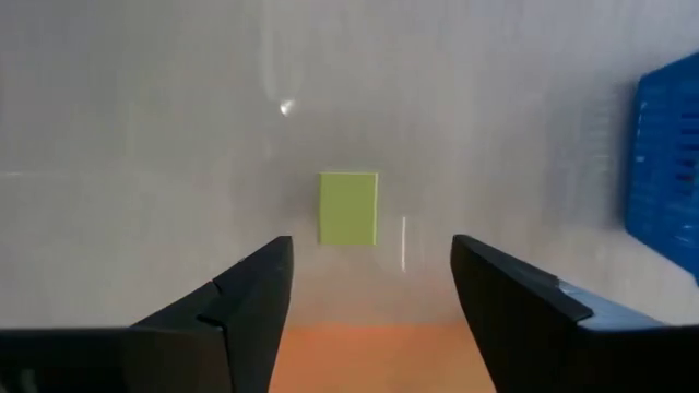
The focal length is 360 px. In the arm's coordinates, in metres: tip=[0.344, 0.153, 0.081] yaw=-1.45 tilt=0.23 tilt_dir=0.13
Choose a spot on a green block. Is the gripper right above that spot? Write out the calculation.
Green block: pixel (348, 207)
Spot straight below the gripper: (369, 211)
Offset right in the image ≈ -0.010 m
Offset up in the image ≈ 0.001 m
Image right, in the arm's axes = (cos(yaw), sin(yaw)) = (cos(-1.45), sin(-1.45)) = (0.121, -0.993)
Image up, in the arm's axes = (-sin(yaw), cos(yaw)) = (0.993, 0.121)
Move = offset right × image right + offset up × image up = -0.010 × (0.121, -0.993) + 0.001 × (0.993, 0.121) = (0.000, 0.010) m
New position = tip + move = (0.344, 0.153) + (0.000, 0.010) = (0.344, 0.163) m
Length of the move = √(0.000² + 0.010²) = 0.010 m
Lined up (within 0.02 m)? 0.010 < 0.02, so yes
